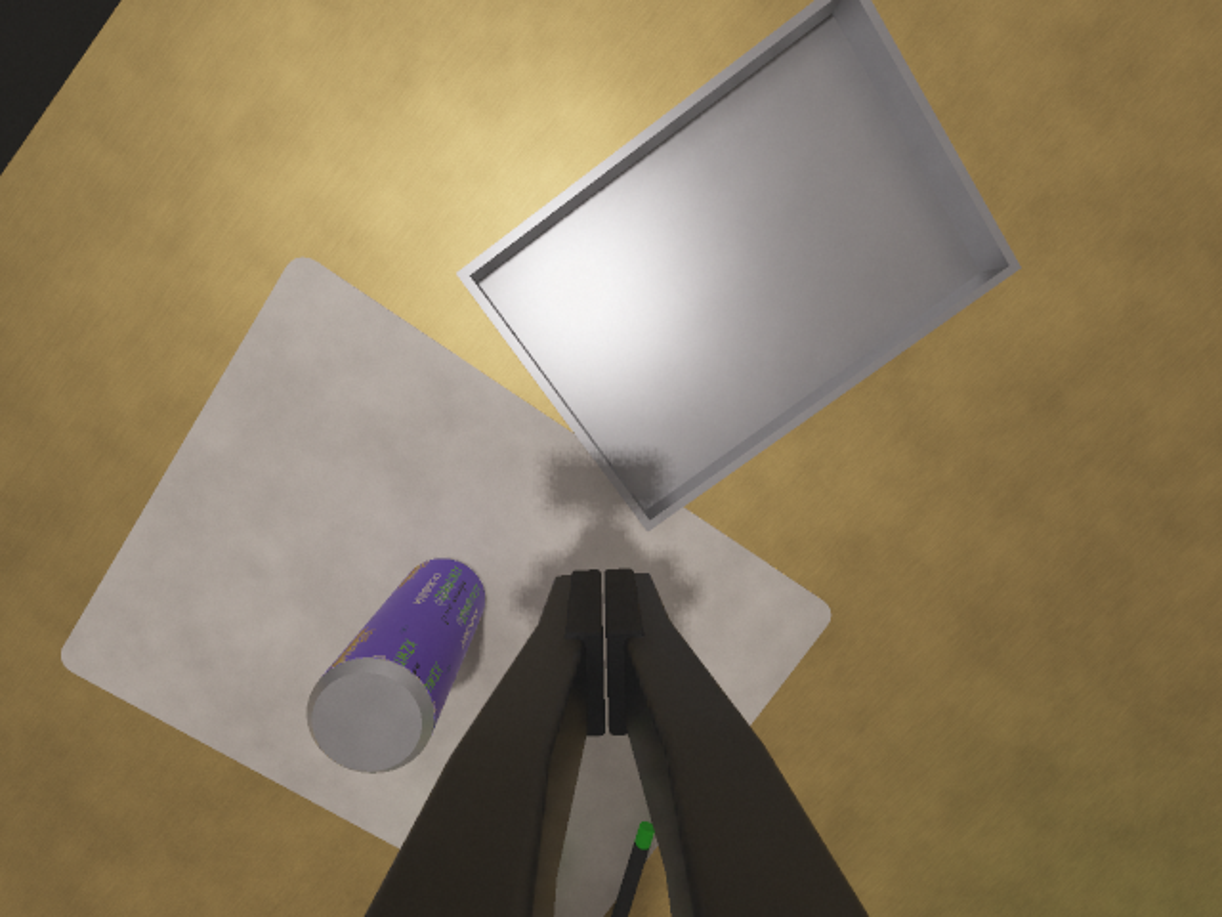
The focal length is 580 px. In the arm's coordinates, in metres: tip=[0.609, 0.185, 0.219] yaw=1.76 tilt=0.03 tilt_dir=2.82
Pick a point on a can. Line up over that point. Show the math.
Can: pixel (398, 671)
Where the gripper would land: (594, 467)
Error right in the picture ≈ -0.085 m
Error up in the picture ≈ -0.059 m
Picture right, in the arm's axes = (cos(yaw), sin(yaw)) = (cos(1.76), sin(1.76)) = (-0.188, 0.982)
Picture up, in the arm's axes = (-sin(yaw), cos(yaw)) = (-0.982, -0.188)
Move = error right × picture right + error up × picture up = -0.085 × (-0.188, 0.982) + (-0.059) × (-0.982, -0.188) = (0.074, -0.072) m
Goal = tip + move = (0.609, 0.185) + (0.074, -0.072) = (0.683, 0.113) m
Length of the move = √(0.074² + (-0.072)²) = 0.103 m
Lined up to begin with (within 0.02 m)? 0.103 ≥ 0.02, so no
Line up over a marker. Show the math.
Marker: pixel (634, 870)
Where the gripper would land: (594, 467)
Error right in the picture ≈ 0.019 m
Error up in the picture ≈ -0.280 m
Picture right, in the arm's axes = (cos(yaw), sin(yaw)) = (cos(1.76), sin(1.76)) = (-0.188, 0.982)
Picture up, in the arm's axes = (-sin(yaw), cos(yaw)) = (-0.982, -0.188)
Move = error right × picture right + error up × picture up = 0.019 × (-0.188, 0.982) + (-0.280) × (-0.982, -0.188) = (0.271, 0.071) m
Goal = tip + move = (0.609, 0.185) + (0.271, 0.071) = (0.880, 0.256) m
Length of the move = √(0.271² + 0.071²) = 0.280 m
Lined up to begin with (within 0.02 m)? 0.280 ≥ 0.02, so no
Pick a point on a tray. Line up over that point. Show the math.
Tray: pixel (745, 258)
Where the gripper would land: (594, 467)
Error right in the picture ≈ 0.094 m
Error up in the picture ≈ 0.124 m
Picture right, in the arm's axes = (cos(yaw), sin(yaw)) = (cos(1.76), sin(1.76)) = (-0.188, 0.982)
Picture up, in the arm's axes = (-sin(yaw), cos(yaw)) = (-0.982, -0.188)
Move = error right × picture right + error up × picture up = 0.094 × (-0.188, 0.982) + 0.124 × (-0.982, -0.188) = (-0.139, 0.069) m
Goal = tip + move = (0.609, 0.185) + (-0.139, 0.069) = (0.470, 0.254) m
Length of the move = √((-0.139)² + 0.069²) = 0.155 m
Lined up to begin with (within 0.02 m)? 0.155 ≥ 0.02, so no
